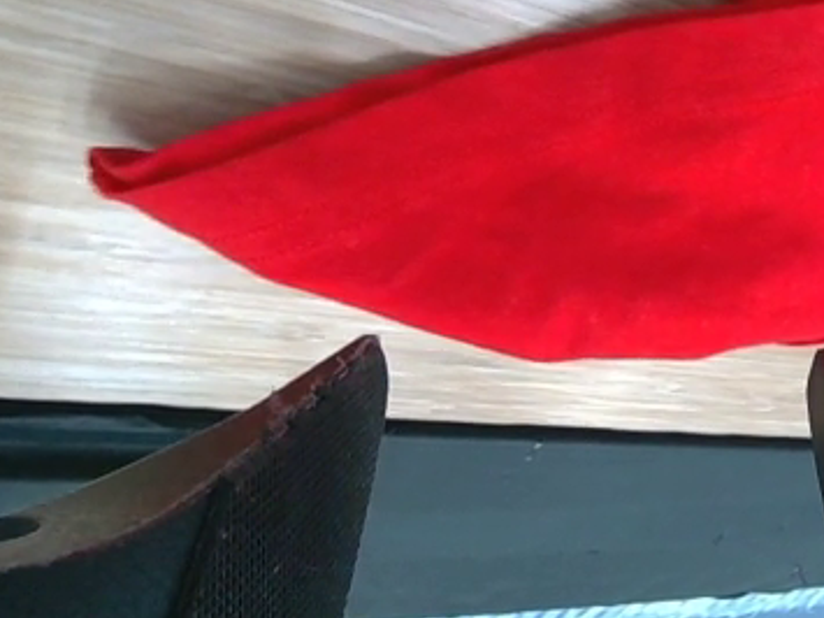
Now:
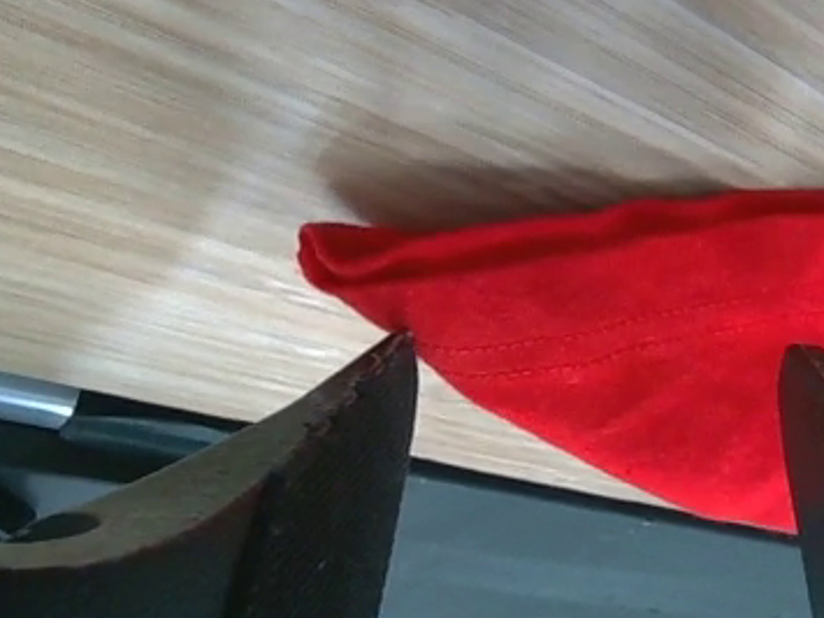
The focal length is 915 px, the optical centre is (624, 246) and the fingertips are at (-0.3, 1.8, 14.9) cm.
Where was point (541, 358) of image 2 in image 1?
[318, 228]
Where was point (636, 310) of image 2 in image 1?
[386, 172]
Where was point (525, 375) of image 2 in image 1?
[309, 246]
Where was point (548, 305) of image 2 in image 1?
[307, 179]
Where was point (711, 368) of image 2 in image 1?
[471, 212]
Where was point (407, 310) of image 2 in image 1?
[186, 203]
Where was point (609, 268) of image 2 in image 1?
[349, 140]
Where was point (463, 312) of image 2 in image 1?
[235, 197]
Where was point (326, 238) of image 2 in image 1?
[104, 159]
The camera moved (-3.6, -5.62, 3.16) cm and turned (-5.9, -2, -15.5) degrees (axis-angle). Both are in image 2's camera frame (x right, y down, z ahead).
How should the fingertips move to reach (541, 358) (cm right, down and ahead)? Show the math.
In image 1: (318, 228)
Lens distortion: small
Corrected for the turn = (318, 228) rotated by (5.9, 2, 15.5) degrees = (378, 58)
Disparity in y = 58 - 358 = -300 px
Pixels from centre = 58 - 246 = -188 px
Depth = (focal length × move down - pixels from centre × move ahead) / disparity = (915 × (-5.62) - (-188) × 3.16) / (-300) = (-5142.3 - (-594.08)) / (-300) = -4548.22 / (-300) = 15.2 cm
Right of the camera = (x - centre x) × depth / focal length = (541 - 624) × 15.2 / 915 = -1.4 cm
Down from the camera = (y - centre y) × depth / focal length = (358 - 246) × 15.2 / 915 = 1.9 cm
Offset = (right, down, depth) - fingertips = (-1.4, 1.9, 15.2) - (-0.3, 1.8, 14.9) = (-1.1, 0.1, 0.3) cm
Between the fingers? yes
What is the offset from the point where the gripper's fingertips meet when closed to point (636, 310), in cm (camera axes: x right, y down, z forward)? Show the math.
In image 1: (386, 172)
Lens distortion: small
Corrected for the turn = (386, 172) rotated by (5.9, 2, 15.5) degrees = (457, 21)
Disparity in y = 21 - 310 = -289 px
Pixels from centre = 21 - 246 = -225 px
Depth = (focal length × move down - pixels from centre × move ahead) / disparity = (915 × (-5.62) - (-225) × 3.16) / (-289) = (-5142.3 - (-711)) / (-289) = -4431.3 / (-289) = 15.3 cm
Right of the camera = (x - centre x) × depth / focal length = (636 - 624) × 15.3 / 915 = 0.2 cm
Down from the camera = (y - centre y) × depth / focal length = (310 - 246) × 15.3 / 915 = 1.1 cm
Offset = (right, down, depth) - fingertips = (0.2, 1.1, 15.3) - (-0.3, 1.8, 14.9) = (0.5, -0.7, 0.4) cm
Between the fingers? maybe
